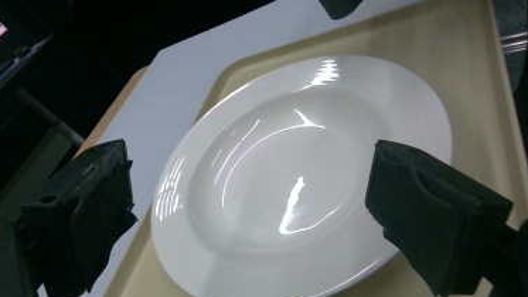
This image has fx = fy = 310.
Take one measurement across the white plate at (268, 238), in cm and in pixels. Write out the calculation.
Physical size ≈ 19.6 cm
Edge pixels: (167, 272), (435, 93)
Size in pixels = √((435 − 167)² + (272 − 93)²) = 322 px
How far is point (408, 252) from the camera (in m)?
0.083
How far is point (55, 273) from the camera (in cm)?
7.2
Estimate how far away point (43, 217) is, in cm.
6.7
